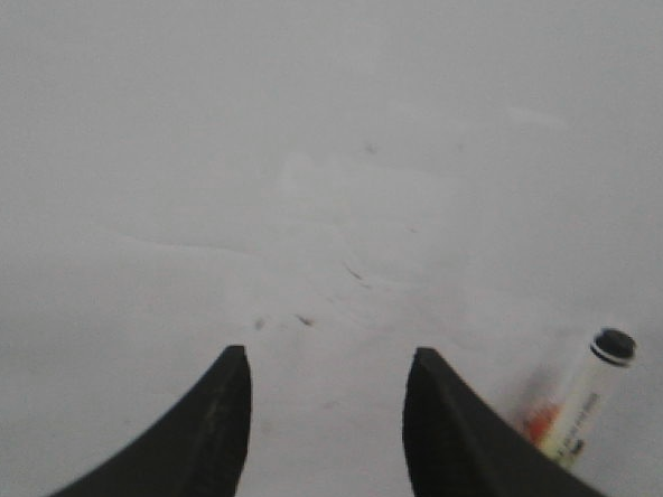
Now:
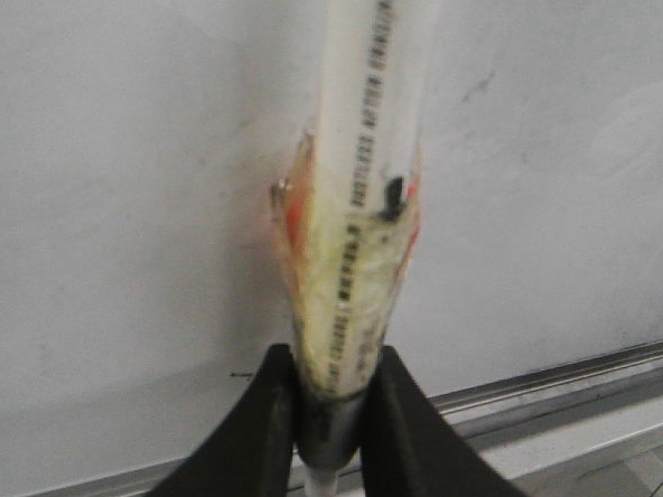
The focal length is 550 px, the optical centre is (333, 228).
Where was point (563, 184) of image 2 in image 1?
[647, 435]
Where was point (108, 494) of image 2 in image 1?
out of view
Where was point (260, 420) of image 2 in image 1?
on the gripper
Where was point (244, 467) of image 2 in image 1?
on the gripper
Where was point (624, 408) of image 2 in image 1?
out of view
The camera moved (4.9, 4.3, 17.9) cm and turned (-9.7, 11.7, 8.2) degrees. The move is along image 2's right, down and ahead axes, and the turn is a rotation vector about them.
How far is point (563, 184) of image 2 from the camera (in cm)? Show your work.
Same point in image 1: (647, 435)
Lens distortion: small
Without the rotation = (647, 435) rotated by (9.7, -11.7, -8.2) degrees = (519, 288)
Parallax in y = 288 - 184 = 104 px
Pixels from centre = 288 - 228 = 60 px
Depth = (focal length * move down - pixels from centre * move ahead) / parallax = (550 * 4.3 - 60 * 17.9) / 104 = (2365 - 1074) / 104 = 1291 / 104 = 12.4 cm
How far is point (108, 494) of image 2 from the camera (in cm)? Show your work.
Same point in image 1: out of view, so can't triangulate
Depth ~ 12.8 cm
